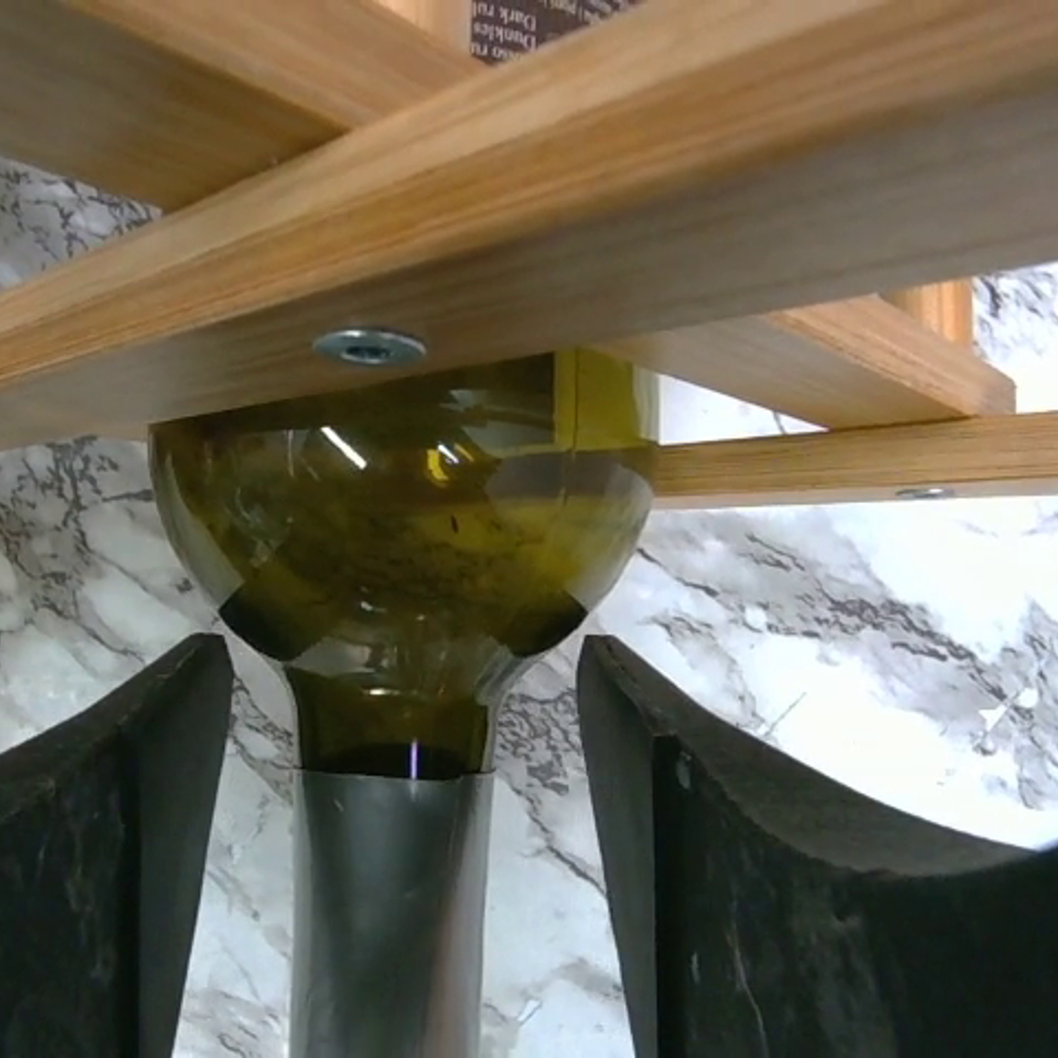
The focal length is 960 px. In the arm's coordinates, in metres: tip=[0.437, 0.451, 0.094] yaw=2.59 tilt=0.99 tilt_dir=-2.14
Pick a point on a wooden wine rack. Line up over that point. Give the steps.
Wooden wine rack: at (653, 197)
Spot straight below the gripper: (408, 655)
Gap right in the image ≈ 0.012 m
Gap up in the image ≈ 0.022 m
Image right, in the arm's axes = (cos(yaw), sin(yaw)) = (cos(2.59), sin(2.59)) = (-0.852, 0.524)
Image up, in the arm's axes = (-sin(yaw), cos(yaw)) = (-0.524, -0.852)
Move = gap right × image right + gap up × image up = 0.012 × (-0.852, 0.524) + 0.022 × (-0.524, -0.852) = (-0.022, -0.012) m
Target = tip + move = (0.437, 0.451) + (-0.022, -0.012) = (0.415, 0.439) m
Length of the move = √((-0.022)² + (-0.012)²) = 0.025 m
Lined up to begin with (within 0.02 m)? 0.025 ≥ 0.02, so no
